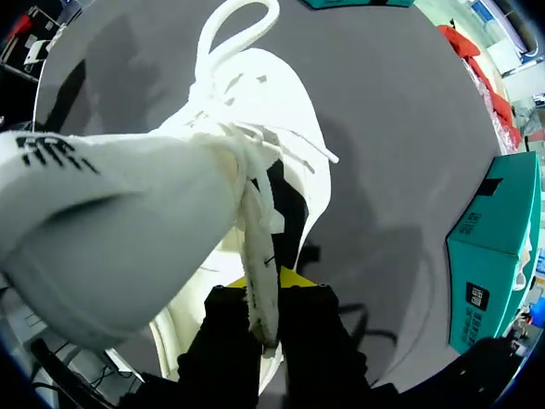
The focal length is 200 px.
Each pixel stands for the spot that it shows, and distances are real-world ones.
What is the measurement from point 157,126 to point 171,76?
6.9 centimetres

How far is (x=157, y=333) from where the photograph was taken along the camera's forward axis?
0.667ft

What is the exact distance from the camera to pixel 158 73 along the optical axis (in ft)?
0.589

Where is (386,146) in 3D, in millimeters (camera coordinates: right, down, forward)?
(136, -68, 198)

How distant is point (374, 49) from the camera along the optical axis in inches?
7.41

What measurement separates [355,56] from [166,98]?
0.813 feet

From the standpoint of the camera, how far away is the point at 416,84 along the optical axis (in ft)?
0.636

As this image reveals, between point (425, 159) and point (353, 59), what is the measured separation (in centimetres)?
16.3

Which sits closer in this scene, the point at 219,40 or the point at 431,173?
the point at 219,40

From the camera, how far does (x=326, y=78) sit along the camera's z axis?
190mm

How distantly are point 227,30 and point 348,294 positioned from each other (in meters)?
0.372

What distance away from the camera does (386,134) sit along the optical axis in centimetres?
19.7

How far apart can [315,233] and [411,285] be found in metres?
0.176

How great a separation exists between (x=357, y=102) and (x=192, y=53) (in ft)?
0.706

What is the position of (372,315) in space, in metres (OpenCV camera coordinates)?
(0.136, 0.153, 0.212)

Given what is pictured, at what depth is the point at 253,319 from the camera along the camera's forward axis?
0.072 metres

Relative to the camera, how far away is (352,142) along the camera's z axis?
0.196 meters

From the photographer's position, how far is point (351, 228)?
7.95 inches

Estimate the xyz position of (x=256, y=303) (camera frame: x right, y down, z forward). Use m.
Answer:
(-0.007, 0.042, 0.075)
